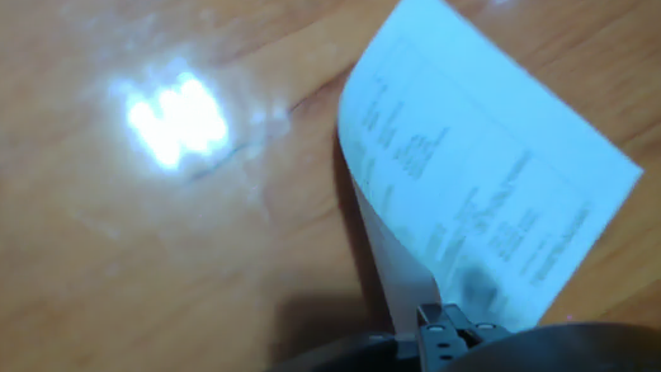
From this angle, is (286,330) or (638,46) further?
(638,46)

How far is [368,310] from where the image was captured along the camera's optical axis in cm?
38.3

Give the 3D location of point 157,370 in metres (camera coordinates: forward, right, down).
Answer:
(0.361, -0.107, 0.115)

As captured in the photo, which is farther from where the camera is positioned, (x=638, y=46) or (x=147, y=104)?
(x=638, y=46)

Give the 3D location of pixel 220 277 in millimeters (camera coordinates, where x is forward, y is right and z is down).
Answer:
(368, -70, 58)

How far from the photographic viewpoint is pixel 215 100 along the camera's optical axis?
0.370m

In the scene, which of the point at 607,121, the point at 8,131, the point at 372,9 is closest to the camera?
the point at 8,131

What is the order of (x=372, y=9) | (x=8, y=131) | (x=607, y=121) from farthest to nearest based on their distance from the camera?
(x=607, y=121) → (x=372, y=9) → (x=8, y=131)

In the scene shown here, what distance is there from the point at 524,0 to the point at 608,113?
0.336 feet

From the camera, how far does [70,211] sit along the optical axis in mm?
354

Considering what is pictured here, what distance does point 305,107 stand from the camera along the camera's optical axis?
14.92 inches

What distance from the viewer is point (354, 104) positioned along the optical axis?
370mm

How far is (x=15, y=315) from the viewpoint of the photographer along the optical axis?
34.8cm

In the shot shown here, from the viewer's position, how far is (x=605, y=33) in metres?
0.420

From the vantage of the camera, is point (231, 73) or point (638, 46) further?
point (638, 46)

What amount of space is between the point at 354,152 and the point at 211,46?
115 mm

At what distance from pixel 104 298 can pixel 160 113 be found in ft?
0.391

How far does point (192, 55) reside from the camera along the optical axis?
1.207 feet

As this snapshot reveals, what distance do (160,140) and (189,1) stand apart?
90mm

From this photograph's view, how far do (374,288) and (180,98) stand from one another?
0.177 m

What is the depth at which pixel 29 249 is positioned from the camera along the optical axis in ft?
1.147

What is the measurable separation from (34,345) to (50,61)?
0.172m

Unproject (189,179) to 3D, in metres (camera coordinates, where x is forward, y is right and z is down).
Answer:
(0.366, -0.089, -0.004)
